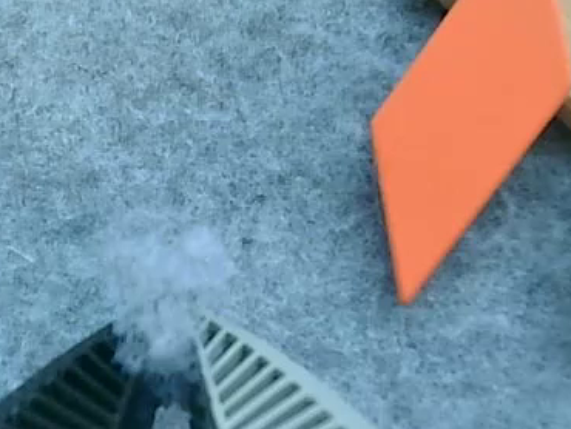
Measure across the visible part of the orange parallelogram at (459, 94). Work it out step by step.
True size ~ 2.3 cm
Edge pixels: (414, 61), (529, 145)
Apparent size = sqrt((529 - 414)**2 + (145 - 61)**2) = 142 px
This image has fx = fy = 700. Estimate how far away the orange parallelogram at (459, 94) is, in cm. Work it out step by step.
Depth = focal length * true size / apparent size = 700 * 2.3 / 142 = 11.3 cm
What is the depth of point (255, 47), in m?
0.135
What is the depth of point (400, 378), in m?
0.125
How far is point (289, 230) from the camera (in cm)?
13.0
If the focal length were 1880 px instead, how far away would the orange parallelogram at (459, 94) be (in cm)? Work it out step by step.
Depth = focal length * true size / apparent size = 1880 * 2.3 / 142 = 30.5 cm
